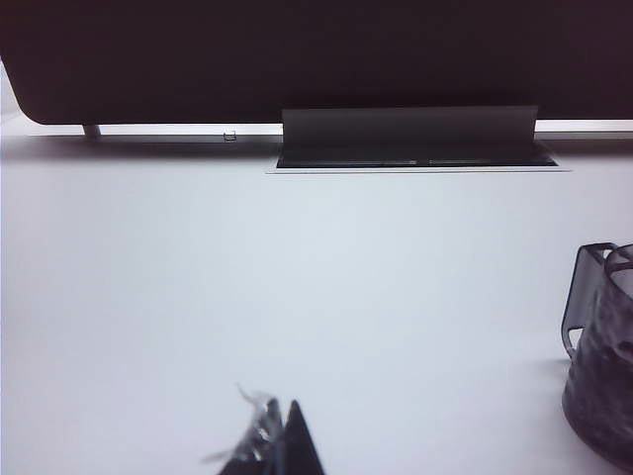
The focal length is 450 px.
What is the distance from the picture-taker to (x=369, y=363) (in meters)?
0.304

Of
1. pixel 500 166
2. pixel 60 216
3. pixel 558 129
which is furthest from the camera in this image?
pixel 558 129

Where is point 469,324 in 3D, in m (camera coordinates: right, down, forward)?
(0.108, 0.064, 0.336)

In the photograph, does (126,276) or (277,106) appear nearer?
(126,276)

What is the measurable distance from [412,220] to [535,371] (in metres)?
0.215

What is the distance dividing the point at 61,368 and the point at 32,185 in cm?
36.7

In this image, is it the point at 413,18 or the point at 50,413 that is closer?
the point at 50,413

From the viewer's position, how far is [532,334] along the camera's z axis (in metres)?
0.325

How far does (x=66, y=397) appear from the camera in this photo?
0.285 metres

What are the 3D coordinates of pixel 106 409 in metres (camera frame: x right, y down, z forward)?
(-0.134, 0.105, 0.277)

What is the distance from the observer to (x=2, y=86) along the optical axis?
80.1cm

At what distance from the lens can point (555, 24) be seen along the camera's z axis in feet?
1.964

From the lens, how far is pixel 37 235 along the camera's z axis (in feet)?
1.531

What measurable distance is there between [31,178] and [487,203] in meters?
0.579

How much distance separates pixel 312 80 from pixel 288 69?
1.45 inches

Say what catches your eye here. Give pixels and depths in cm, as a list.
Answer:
- cup (605, 366): 22.5 cm

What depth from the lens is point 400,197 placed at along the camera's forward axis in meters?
0.523

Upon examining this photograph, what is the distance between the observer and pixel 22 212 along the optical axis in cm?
51.1
